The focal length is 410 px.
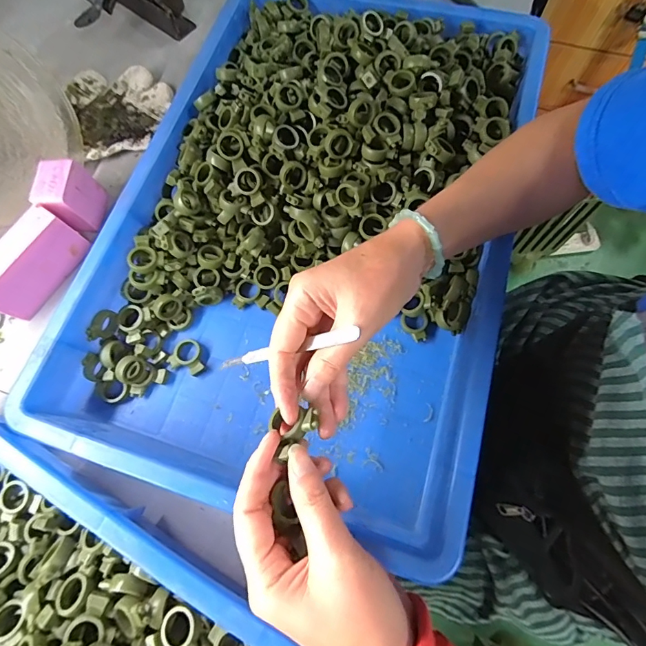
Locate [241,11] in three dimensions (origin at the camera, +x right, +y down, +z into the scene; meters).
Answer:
(-0.100, -0.385, 0.474)

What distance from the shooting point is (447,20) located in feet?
1.457

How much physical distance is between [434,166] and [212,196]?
0.221 m

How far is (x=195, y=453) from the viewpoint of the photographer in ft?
1.285

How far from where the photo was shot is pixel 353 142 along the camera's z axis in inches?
14.87

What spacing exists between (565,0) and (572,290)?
1.886 ft

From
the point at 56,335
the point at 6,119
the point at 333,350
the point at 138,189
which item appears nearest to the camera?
the point at 333,350

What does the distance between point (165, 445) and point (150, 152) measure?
29.8cm

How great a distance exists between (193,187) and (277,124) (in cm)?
10.7

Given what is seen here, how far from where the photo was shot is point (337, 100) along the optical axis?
1.298 ft

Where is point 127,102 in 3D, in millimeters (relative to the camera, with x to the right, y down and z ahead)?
(-260, -296, 526)

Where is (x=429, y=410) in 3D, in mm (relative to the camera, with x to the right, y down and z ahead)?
(100, 80, 389)

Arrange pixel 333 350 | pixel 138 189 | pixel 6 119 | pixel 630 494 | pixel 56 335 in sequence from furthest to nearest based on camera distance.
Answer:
1. pixel 6 119
2. pixel 138 189
3. pixel 56 335
4. pixel 630 494
5. pixel 333 350

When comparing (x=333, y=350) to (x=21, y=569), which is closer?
(x=333, y=350)

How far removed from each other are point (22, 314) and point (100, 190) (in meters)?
0.163

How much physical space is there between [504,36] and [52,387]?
0.589 m

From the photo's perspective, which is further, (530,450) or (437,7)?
(437,7)

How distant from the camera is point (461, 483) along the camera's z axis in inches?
12.13

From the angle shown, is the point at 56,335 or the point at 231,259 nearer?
the point at 56,335

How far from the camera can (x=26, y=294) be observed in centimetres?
42.7

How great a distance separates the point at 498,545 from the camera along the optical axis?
443mm

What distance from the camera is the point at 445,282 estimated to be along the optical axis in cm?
39.1

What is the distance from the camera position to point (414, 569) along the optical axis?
294 millimetres
